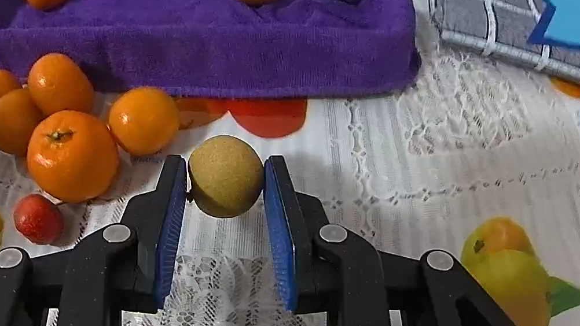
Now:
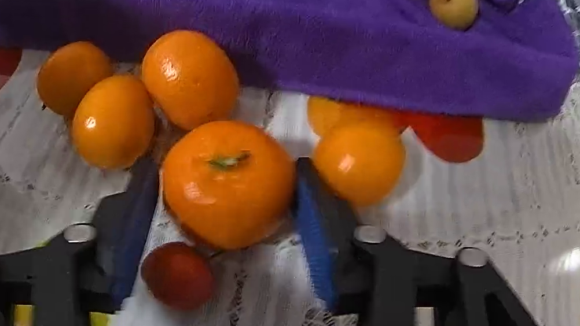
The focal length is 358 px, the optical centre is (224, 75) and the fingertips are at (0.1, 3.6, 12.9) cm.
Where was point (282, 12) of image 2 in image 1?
[115, 31]
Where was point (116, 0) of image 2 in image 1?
[20, 38]
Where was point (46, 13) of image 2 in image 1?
out of view
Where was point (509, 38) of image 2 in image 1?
[351, 25]
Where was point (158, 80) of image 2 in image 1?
[35, 87]
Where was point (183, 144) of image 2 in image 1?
[38, 127]
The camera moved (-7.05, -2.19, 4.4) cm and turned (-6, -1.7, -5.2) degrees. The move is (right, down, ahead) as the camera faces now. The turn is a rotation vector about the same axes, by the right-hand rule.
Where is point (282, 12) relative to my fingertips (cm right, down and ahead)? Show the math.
In image 1: (115, 31)
Lens distortion: small
Without the rotation = (115, 31) rotated by (6, 1.7, 5.2) degrees = (131, -17)
Shift in x = 131 - 282 = -151 px
Pixels from centre = 131 - 224 = -93 px
Depth = (focal length * move right - pixels from centre * move ahead) / shift = (358 * (-7.05) - (-93) * 4.4) / (-151) = (-2523.9 - (-409.2)) / (-151) = -2114.7 / (-151) = 14.0 cm
Right of the camera = (x - centre x) * depth / focal length = (282 - 224) * 14.0 / 358 = 2.3 cm
Down from the camera = (y - centre y) * depth / focal length = (12 - 75) * 14.0 / 358 = -2.5 cm
From the fingertips = (right, down, depth) - fingertips = (2.3, -2.5, 14.0) - (0.1, 3.6, 12.9) = (2.2, -6.1, 1.1) cm
Between the fingers? no
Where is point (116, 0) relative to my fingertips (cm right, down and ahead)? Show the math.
In image 1: (20, 38)
Lens distortion: too large to triangulate
Depth by eye ≈ 15.4 cm
Right of the camera ≈ -4.9 cm
Down from the camera ≈ -3.4 cm
From the fingertips = (right, down, depth) - fingertips = (-4.9, -3.4, 15.4) - (0.1, 3.6, 12.9) = (-5.0, -7.0, 2.5) cm
Between the fingers? no
